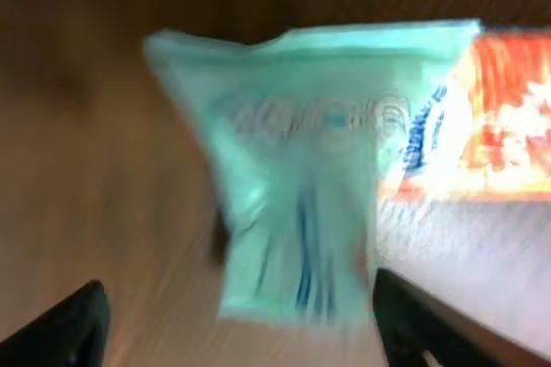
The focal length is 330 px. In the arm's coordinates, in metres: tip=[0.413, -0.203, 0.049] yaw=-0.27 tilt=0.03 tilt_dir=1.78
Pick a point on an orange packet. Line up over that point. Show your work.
Orange packet: at (510, 121)
Going straight down, the gripper lands at: (234, 207)
Offset right in the image ~ 0.088 m
Offset up in the image ~ 0.046 m
Image right, in the arm's axes = (cos(yaw), sin(yaw)) = (cos(-0.27), sin(-0.27)) = (0.964, -0.267)
Image up, in the arm's axes = (-sin(yaw), cos(yaw)) = (0.267, 0.964)
Move = offset right * image right + offset up * image up = 0.088 * (0.964, -0.267) + 0.046 * (0.267, 0.964) = (0.097, 0.021) m
New position = tip + move = (0.413, -0.203) + (0.097, 0.021) = (0.510, -0.182) m
Distance to move = sqrt(0.097**2 + 0.021**2) = 0.099 m
Lined up before the move (within 0.02 m)? 0.099 >= 0.02, so no
